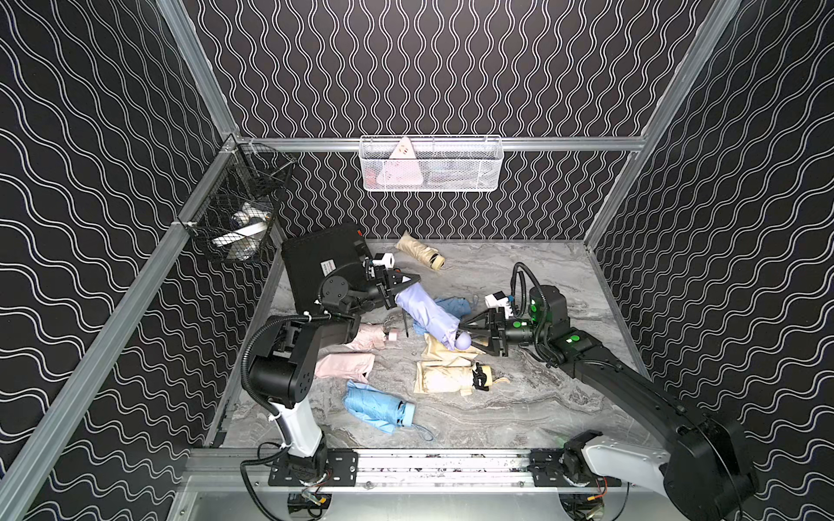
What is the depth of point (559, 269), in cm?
114.9
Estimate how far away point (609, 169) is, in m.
1.043
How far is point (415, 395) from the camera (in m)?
0.871
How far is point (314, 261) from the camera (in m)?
1.065
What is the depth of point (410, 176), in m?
0.899
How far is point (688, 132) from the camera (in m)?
0.821
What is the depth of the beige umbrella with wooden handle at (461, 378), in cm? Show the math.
Opposite edges: (415, 378), (507, 378)
Actual size ≈ 25.1 cm
Size in the image = 507 - 415 = 92 px
Focal length ≈ 320 px
Depth = focal length × actual size / size in the image = 320 × 25.1 / 92 = 87.3 cm
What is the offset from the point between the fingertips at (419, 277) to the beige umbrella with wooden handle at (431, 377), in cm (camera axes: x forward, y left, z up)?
6.9, -3.3, -26.3
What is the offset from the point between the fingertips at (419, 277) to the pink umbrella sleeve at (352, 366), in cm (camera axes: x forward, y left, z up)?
8.5, 18.0, -24.0
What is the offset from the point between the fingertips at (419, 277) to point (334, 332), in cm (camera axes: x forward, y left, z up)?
-12.6, 17.3, -11.1
